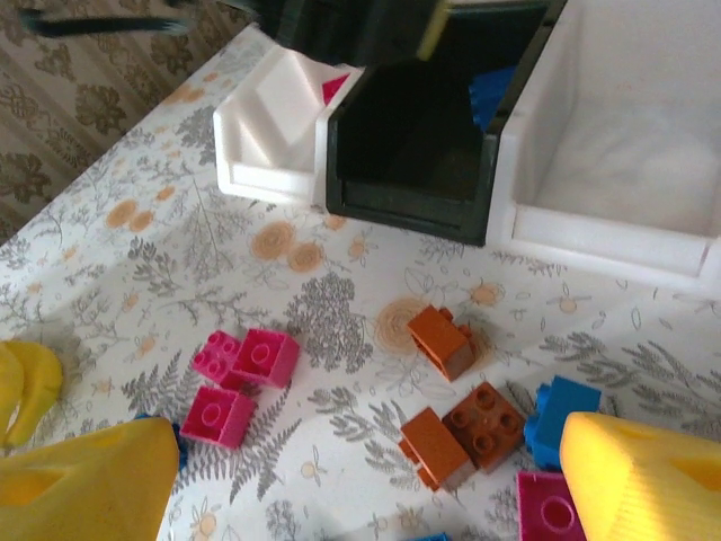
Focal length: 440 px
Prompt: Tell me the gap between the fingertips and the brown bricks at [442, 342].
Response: approx 14.8 centimeters

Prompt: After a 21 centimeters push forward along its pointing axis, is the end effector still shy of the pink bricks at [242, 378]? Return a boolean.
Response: false

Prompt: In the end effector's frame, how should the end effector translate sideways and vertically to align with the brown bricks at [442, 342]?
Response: Shift 4.2 centimeters to the right and 6.3 centimeters down.

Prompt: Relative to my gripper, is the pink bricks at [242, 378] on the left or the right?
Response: Easy: left.

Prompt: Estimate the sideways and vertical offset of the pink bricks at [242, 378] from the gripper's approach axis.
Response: Aligning the claw with the pink bricks at [242, 378] in the end effector's frame takes 8.0 centimeters to the left and 11.5 centimeters down.

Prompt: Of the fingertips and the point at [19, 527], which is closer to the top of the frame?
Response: The fingertips are closer to the top edge than the point at [19, 527].

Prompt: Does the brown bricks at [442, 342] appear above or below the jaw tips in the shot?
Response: In the shot, the brown bricks at [442, 342] is above the jaw tips.

